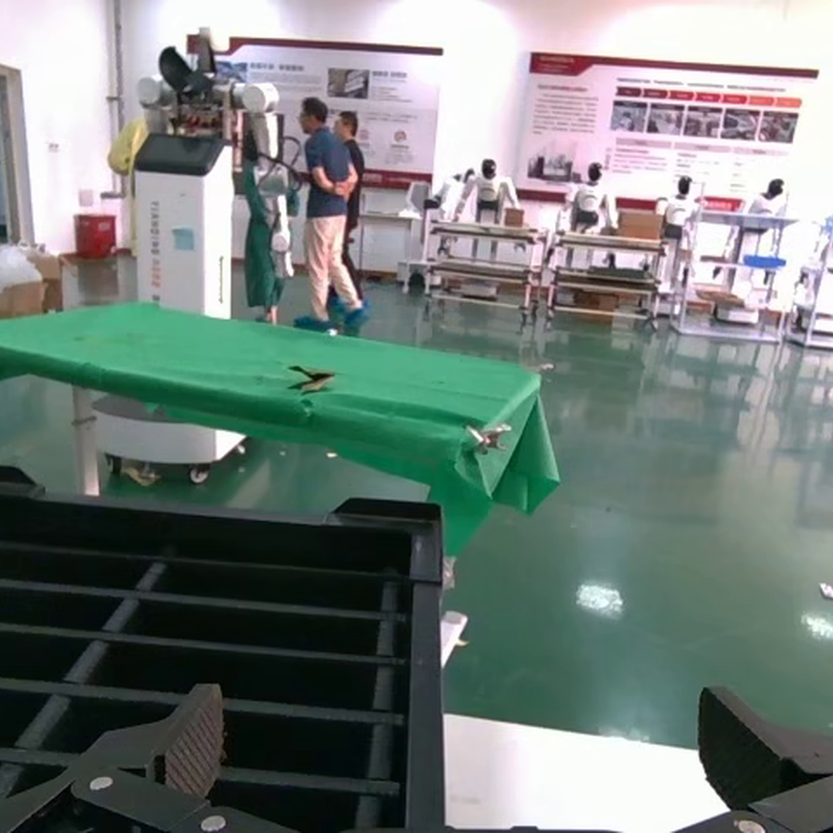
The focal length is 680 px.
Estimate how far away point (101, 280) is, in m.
5.79
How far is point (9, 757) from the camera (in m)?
0.29
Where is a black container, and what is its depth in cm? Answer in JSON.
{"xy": [28, 623], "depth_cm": 39.8}
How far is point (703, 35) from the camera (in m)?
5.65
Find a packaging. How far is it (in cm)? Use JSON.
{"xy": [637, 224], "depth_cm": 575.4}
